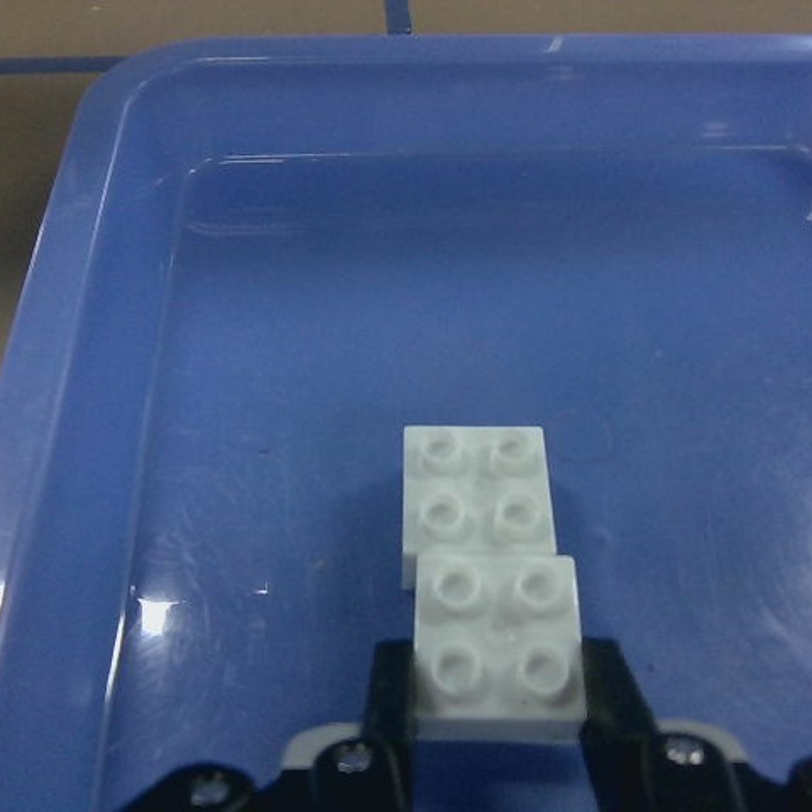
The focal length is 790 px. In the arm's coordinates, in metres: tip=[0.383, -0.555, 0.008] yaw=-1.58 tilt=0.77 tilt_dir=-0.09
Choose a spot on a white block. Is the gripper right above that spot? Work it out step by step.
White block: pixel (496, 643)
Going straight down, the gripper lands at: (496, 689)
Error right in the picture ~ -0.001 m
Error up in the picture ~ 0.003 m
Picture right, in the arm's axes = (cos(yaw), sin(yaw)) = (cos(-1.58), sin(-1.58)) = (-0.009, -1.000)
Picture up, in the arm's axes = (-sin(yaw), cos(yaw)) = (1.000, -0.009)
Move = error right * picture right + error up * picture up = -0.001 * (-0.009, -1.000) + 0.003 * (1.000, -0.009) = (0.003, 0.001) m
Target = tip + move = (0.383, -0.555) + (0.003, 0.001) = (0.386, -0.554) m
Distance to move = sqrt(0.003**2 + 0.001**2) = 0.003 m
Lined up (within 0.02 m)? 0.003 < 0.02, so yes
